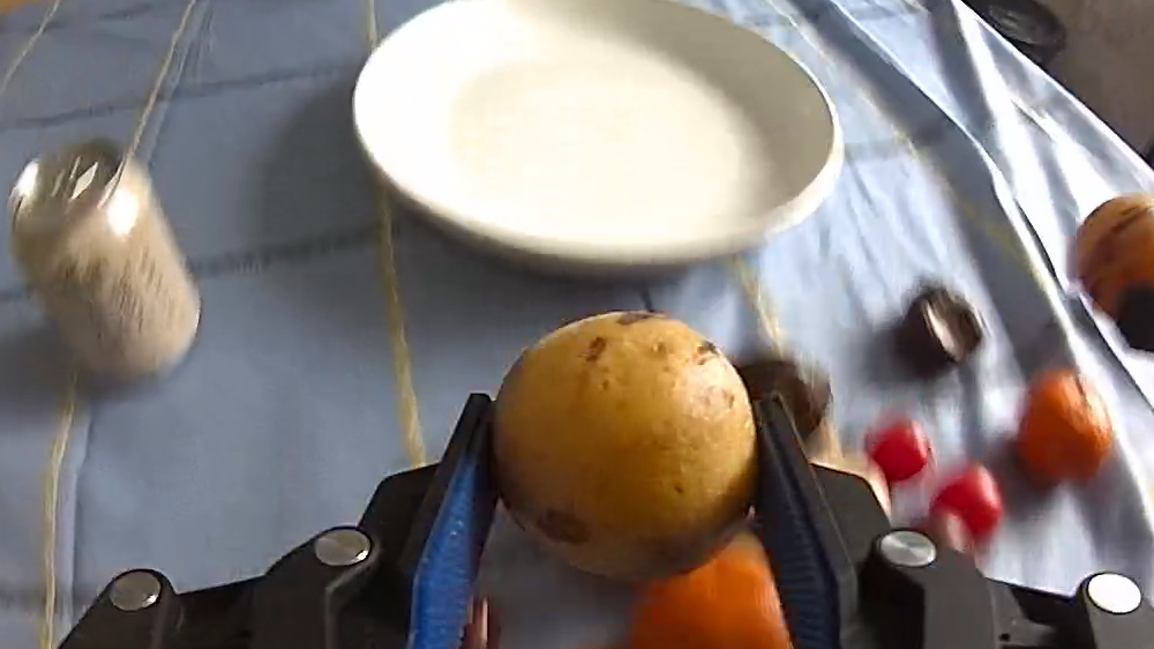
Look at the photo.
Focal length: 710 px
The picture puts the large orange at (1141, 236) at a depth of 15cm.
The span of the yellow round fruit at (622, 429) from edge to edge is 4cm.
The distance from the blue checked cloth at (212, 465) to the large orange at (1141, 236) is 31cm.
